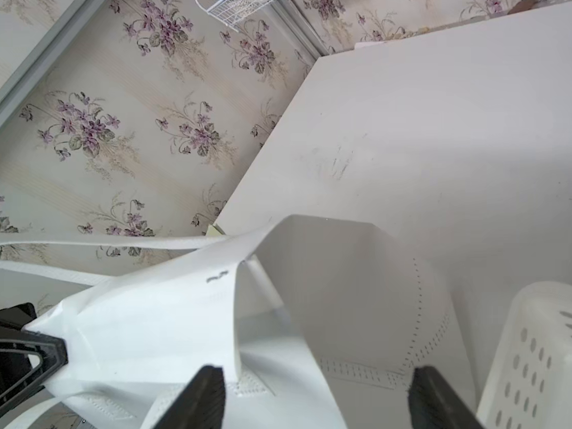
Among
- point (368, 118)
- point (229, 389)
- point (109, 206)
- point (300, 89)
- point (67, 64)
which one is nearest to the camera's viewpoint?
point (229, 389)

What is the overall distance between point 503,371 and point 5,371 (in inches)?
12.81

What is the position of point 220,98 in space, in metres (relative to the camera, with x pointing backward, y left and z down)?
(-0.744, 0.139, -0.237)

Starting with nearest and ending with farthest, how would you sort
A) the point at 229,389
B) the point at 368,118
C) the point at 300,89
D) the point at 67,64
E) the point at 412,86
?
the point at 229,389 → the point at 412,86 → the point at 368,118 → the point at 67,64 → the point at 300,89

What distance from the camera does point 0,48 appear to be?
56.0 cm

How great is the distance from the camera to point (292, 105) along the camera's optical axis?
0.752 m

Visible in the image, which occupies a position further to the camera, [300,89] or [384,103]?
[300,89]

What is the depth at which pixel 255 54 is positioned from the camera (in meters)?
0.757

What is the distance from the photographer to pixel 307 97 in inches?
28.30

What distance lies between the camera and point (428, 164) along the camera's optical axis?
394 mm

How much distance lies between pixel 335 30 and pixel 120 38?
1.401ft

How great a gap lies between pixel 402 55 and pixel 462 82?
15.9 cm

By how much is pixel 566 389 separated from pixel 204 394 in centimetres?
25.4

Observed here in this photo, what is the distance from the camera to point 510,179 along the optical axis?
31.4 centimetres

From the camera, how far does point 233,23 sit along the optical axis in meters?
0.583

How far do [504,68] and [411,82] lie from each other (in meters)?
0.133

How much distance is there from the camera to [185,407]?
0.083 m

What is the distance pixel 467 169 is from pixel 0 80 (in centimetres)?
70.3

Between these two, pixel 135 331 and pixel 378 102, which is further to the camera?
pixel 378 102

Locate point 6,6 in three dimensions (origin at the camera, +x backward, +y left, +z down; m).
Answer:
(-0.552, 0.439, -0.308)

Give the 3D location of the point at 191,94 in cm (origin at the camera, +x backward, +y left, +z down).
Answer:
(-71.4, 19.3, -23.6)

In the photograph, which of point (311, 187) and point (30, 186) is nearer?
point (311, 187)

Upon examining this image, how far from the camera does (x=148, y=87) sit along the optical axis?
675mm
